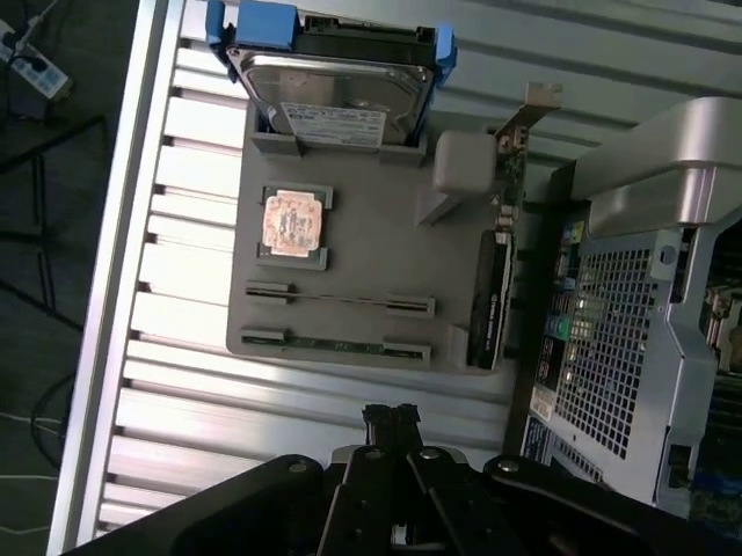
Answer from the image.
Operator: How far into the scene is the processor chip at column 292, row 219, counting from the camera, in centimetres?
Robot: 35 cm
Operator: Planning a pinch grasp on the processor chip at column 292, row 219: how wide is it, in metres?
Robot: 0.04 m
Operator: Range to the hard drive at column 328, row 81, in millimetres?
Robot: 229 mm
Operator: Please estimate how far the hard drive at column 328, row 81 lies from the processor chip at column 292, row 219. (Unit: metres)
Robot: 0.13 m
